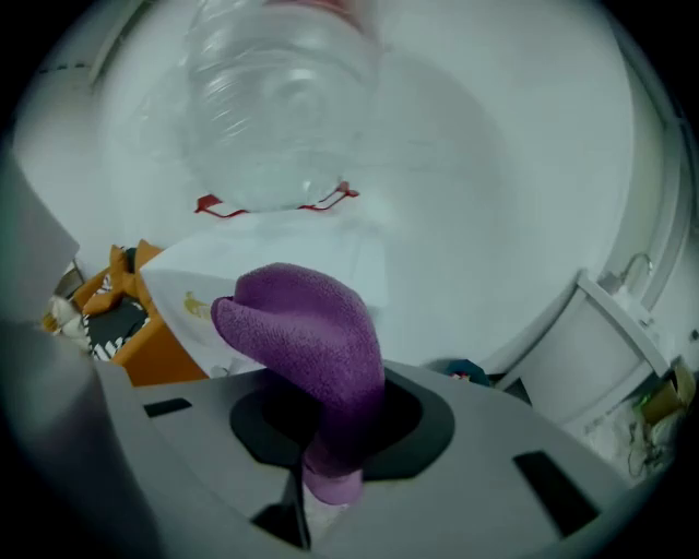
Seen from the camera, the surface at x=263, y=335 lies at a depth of 0.064m.
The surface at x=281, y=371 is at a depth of 0.065m.
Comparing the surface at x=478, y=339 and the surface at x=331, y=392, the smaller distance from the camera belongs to the surface at x=331, y=392.
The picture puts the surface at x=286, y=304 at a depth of 0.074m.
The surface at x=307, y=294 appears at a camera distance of 0.075m.
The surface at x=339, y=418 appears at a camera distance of 0.066m.
